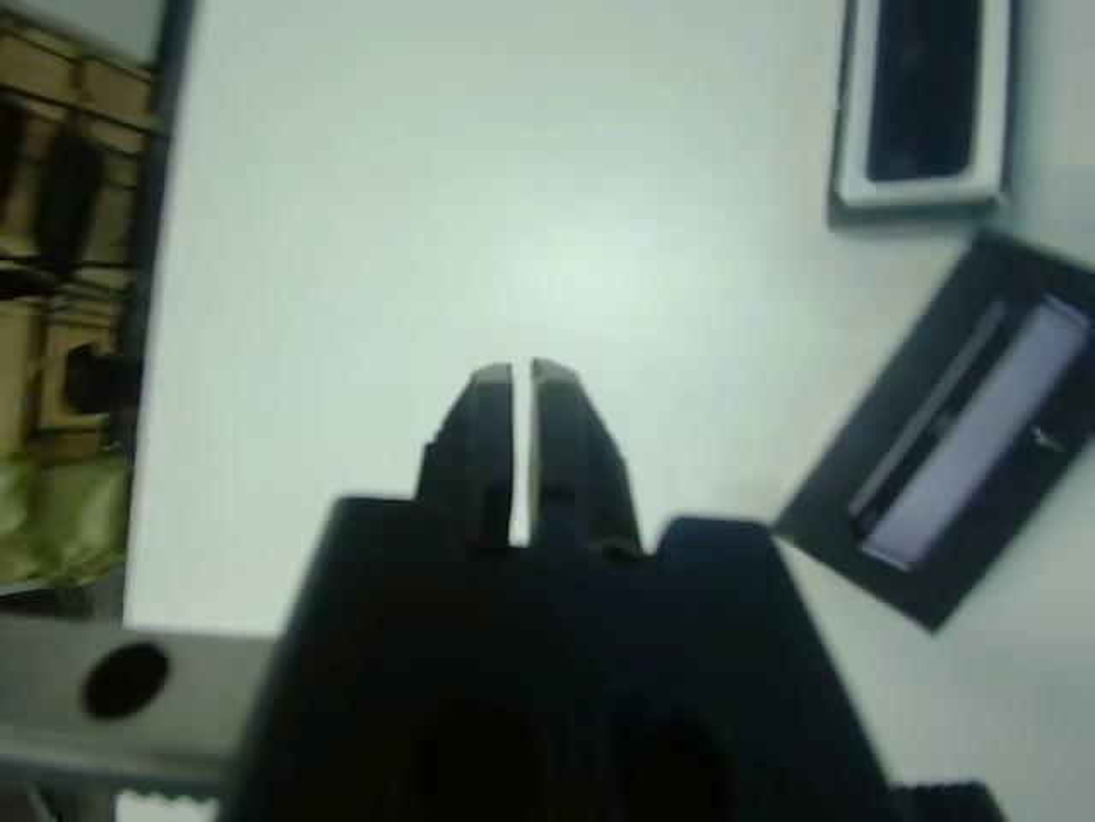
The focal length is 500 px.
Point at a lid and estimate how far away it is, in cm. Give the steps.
Pixel: (958, 446)
Endpoints: (857, 584), (1082, 269)
Span in the image = √((1082 - 857)² + (584 - 269)²) = 387 px
True span ≈ 10.8 cm
Depth = focal length · true span / span in the image = 500 · 10.8 / 387 = 14.0 cm
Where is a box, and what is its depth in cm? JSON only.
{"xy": [919, 187], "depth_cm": 15.4}
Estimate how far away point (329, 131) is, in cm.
33.9
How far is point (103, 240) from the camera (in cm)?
189.7
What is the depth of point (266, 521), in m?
0.371
